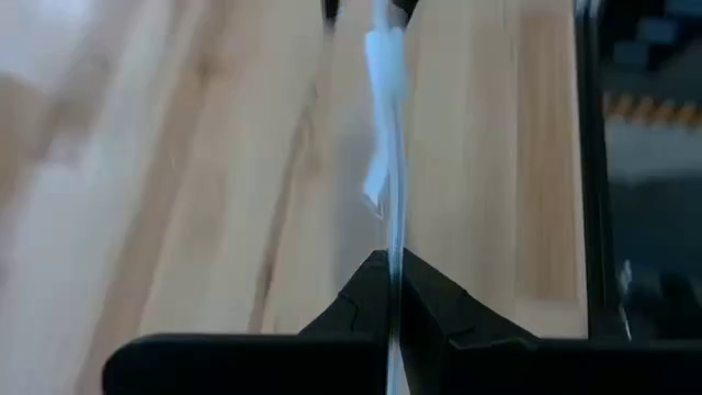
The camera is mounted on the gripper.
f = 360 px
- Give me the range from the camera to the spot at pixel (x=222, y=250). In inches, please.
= 10.6
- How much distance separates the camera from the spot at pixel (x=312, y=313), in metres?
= 0.256
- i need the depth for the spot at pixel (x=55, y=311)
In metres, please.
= 0.256
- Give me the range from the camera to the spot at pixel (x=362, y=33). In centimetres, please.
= 32.7
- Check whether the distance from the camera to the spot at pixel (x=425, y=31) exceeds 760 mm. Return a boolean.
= false
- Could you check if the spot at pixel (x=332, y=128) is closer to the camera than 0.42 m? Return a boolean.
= true
